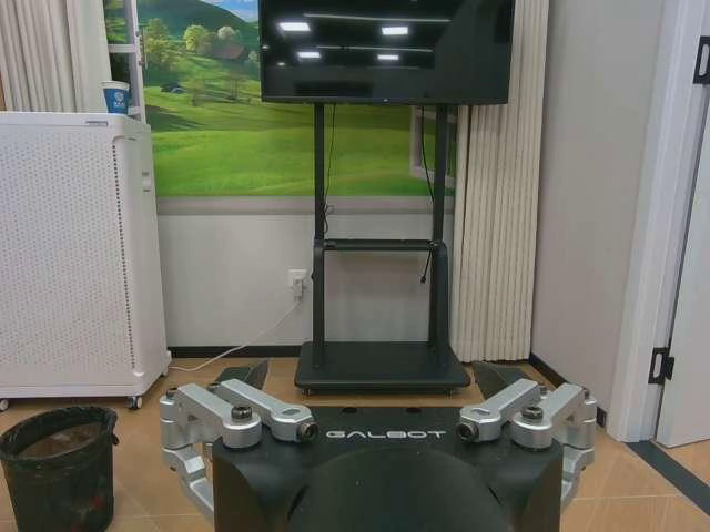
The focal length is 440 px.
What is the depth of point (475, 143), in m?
1.832
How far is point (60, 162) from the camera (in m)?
1.408
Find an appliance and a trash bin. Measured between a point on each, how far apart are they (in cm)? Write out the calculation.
Appliance: pixel (82, 321), depth: about 151.9 cm
Trash bin: pixel (46, 504), depth: about 93.7 cm
Gap in the image plane: about 43.3 cm
Depth gap = 151.9 - 93.7 = 58.2 cm
Total distance = sqrt(gap in the image plane^2 + depth gap^2) = sqrt(43.3^2 + 58.2^2) = 72.5 cm
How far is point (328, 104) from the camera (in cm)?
186.7
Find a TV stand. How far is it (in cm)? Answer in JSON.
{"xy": [331, 366], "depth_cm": 179.7}
